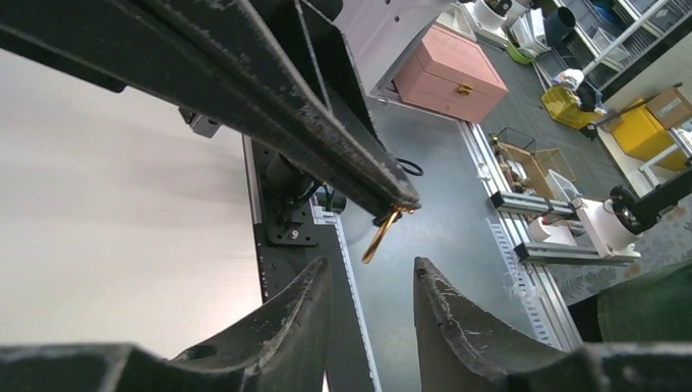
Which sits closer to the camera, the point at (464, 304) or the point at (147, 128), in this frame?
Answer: the point at (464, 304)
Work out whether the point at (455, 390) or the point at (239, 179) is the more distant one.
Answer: the point at (239, 179)
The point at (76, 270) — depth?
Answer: 44.5 centimetres
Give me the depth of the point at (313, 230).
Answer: 60.9 centimetres
